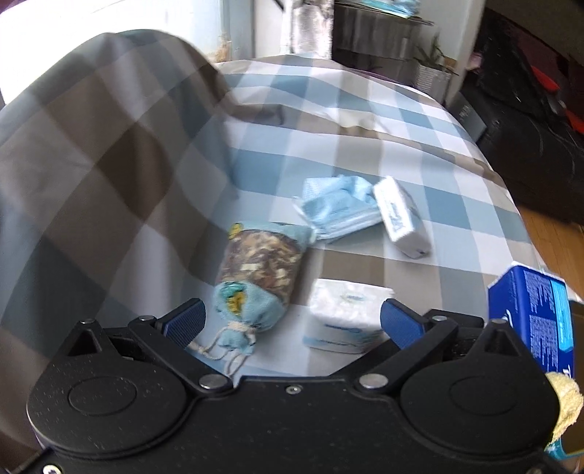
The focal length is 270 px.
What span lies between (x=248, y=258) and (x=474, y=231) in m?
0.273

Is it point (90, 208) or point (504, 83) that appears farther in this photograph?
point (504, 83)

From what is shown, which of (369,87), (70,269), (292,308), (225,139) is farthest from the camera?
(369,87)

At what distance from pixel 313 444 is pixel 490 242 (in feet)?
1.114

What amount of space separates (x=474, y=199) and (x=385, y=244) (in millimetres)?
177

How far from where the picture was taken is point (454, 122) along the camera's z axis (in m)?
0.467

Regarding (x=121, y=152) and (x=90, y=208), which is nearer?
(x=90, y=208)

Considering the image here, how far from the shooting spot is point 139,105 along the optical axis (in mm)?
184

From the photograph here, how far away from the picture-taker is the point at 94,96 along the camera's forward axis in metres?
0.143

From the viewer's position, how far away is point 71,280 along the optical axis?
121mm

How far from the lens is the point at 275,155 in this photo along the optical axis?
1.083ft

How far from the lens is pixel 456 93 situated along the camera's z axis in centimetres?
88.1

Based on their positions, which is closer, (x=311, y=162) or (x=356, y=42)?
(x=311, y=162)

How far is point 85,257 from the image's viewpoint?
0.134 metres

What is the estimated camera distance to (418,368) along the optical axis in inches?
2.61

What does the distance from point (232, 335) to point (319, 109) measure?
1.250 ft

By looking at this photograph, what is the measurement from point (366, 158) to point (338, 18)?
550 mm

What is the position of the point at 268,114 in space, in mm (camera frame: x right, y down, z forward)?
(-39, -181, 369)

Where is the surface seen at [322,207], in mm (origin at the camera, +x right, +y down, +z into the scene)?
(26, -28, 251)

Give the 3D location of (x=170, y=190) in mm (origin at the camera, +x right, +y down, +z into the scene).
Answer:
(-104, -40, 210)

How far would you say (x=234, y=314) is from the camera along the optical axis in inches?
7.33

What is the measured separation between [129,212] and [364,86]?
1.604 ft

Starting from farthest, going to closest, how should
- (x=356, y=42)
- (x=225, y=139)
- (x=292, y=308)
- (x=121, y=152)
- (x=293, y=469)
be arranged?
(x=356, y=42)
(x=225, y=139)
(x=292, y=308)
(x=121, y=152)
(x=293, y=469)
